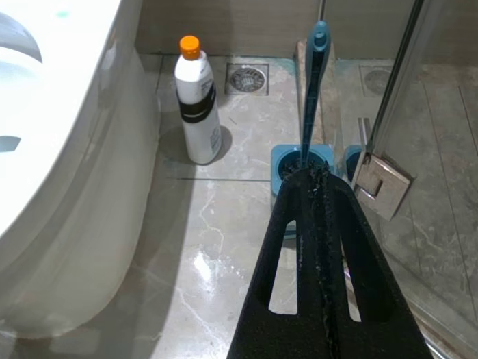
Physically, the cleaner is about 0.223m in length.
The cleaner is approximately 0.063m in width.
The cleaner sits 0.672m from the camera.
